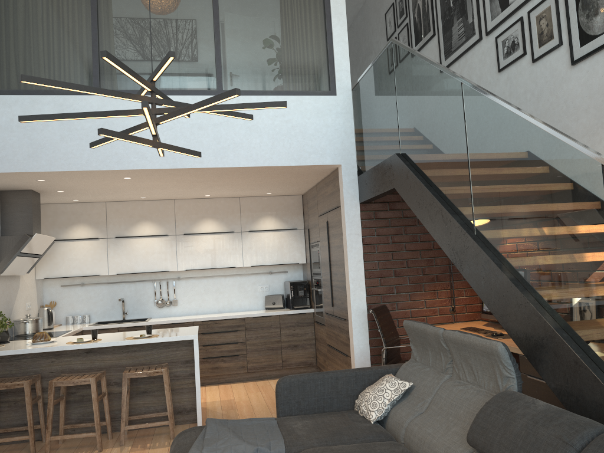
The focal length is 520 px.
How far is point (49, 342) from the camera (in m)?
4.888
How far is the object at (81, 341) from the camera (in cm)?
476.7
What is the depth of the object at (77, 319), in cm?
679.7
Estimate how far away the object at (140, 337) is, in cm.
487.4
